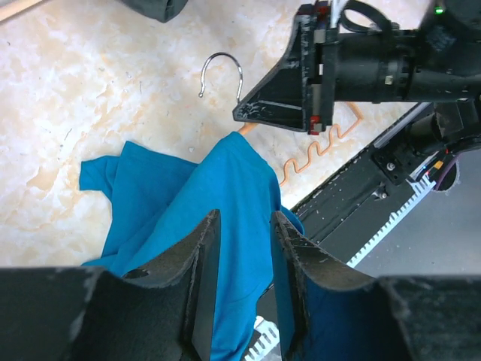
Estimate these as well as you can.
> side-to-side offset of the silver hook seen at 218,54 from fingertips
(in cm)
I'd say 4.7 cm to the left.
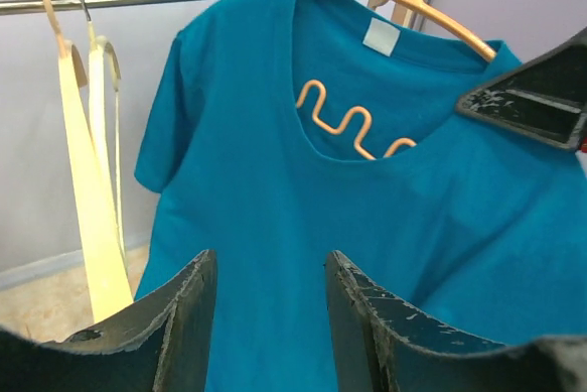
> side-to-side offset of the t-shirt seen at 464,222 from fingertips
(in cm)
I'd say 14.9 cm to the right.
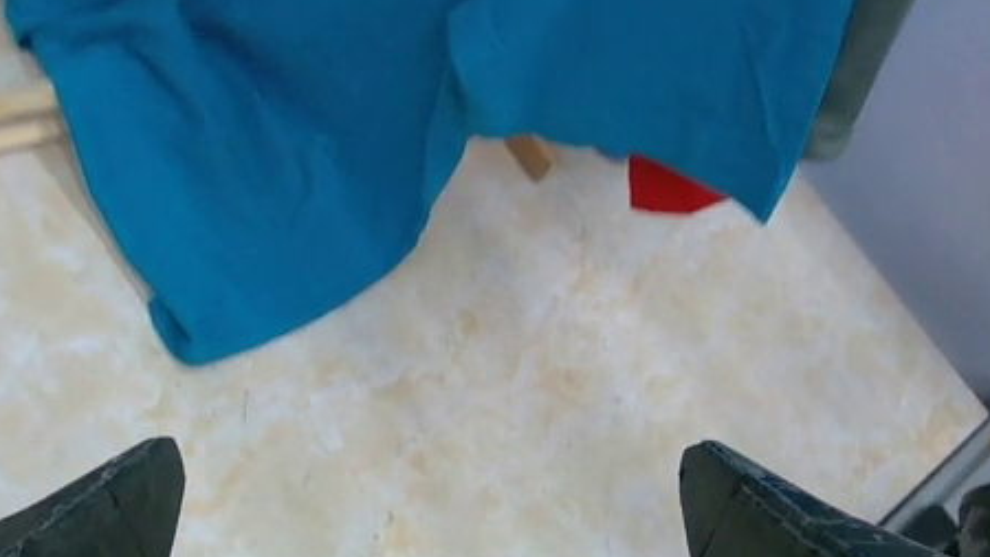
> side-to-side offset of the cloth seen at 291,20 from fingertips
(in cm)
I'd say 8.6 cm to the left.
